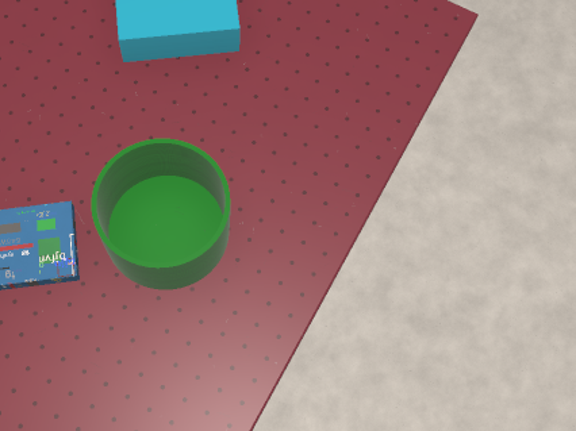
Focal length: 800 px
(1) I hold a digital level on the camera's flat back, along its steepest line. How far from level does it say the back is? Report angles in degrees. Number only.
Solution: 21
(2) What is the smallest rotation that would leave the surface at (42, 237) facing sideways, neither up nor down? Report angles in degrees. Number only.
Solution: 90
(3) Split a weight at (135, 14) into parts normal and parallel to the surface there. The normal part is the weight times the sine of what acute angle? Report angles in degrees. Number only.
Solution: 90
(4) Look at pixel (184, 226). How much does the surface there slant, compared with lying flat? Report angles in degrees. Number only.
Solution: 0
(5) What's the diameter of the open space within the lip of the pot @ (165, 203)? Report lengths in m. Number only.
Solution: 0.12
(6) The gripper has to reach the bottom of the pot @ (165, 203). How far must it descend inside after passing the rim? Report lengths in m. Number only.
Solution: 0.08
